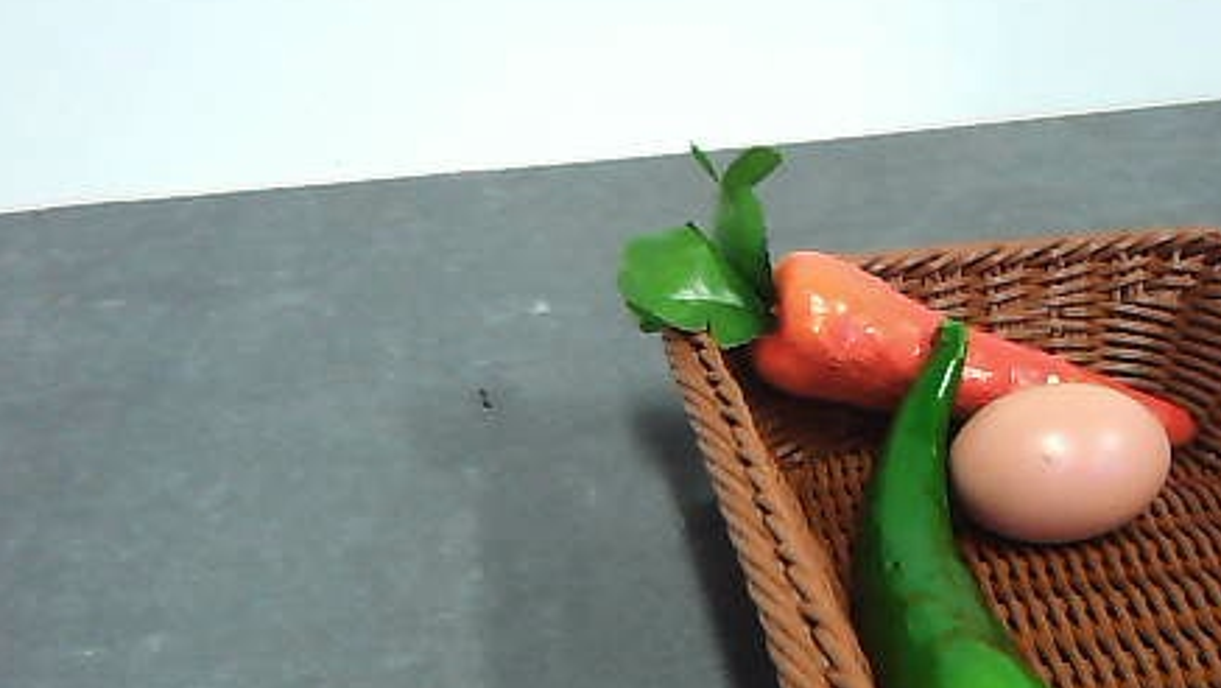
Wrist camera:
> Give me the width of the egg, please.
Around 5.8 cm, I'd say.
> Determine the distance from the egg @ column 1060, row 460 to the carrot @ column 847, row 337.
Close to 7.1 cm.
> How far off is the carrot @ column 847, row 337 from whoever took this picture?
I'd say 36.8 cm.
